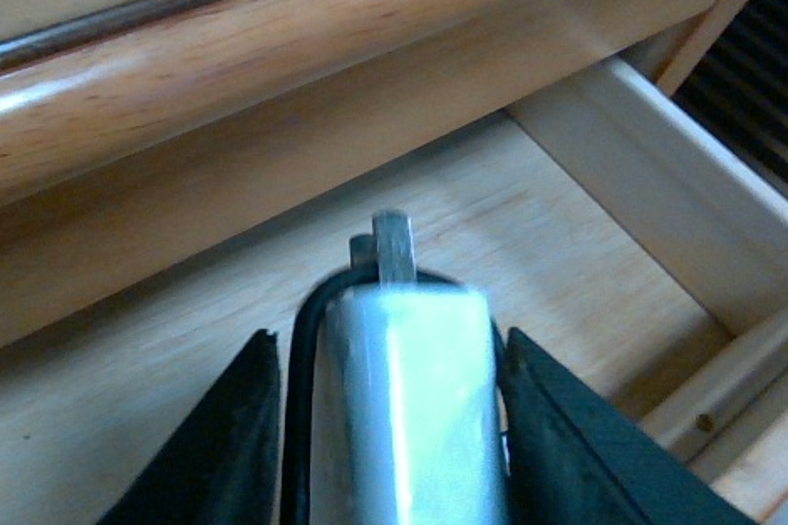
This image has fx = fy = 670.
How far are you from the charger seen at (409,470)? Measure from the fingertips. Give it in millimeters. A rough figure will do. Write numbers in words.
twenty-three millimetres

